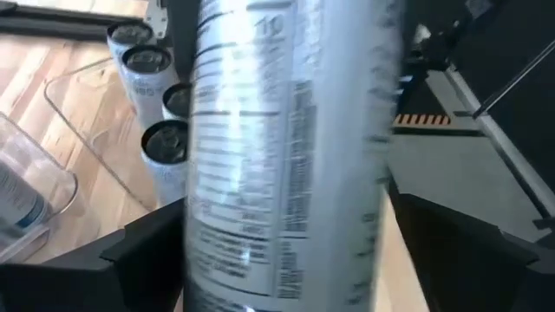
Using the gripper's own axes, the move from the fingertips to the can is 10 mm to the left, 35 mm up and 40 mm back.
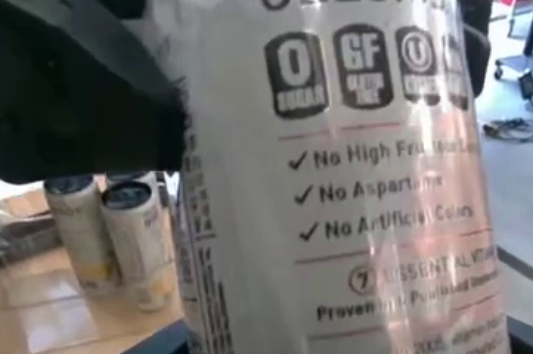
Using the gripper's own axes, the move from the fingertips to the can at pixel (x=338, y=248) is 5 mm to the left, 33 mm up and 35 mm back.
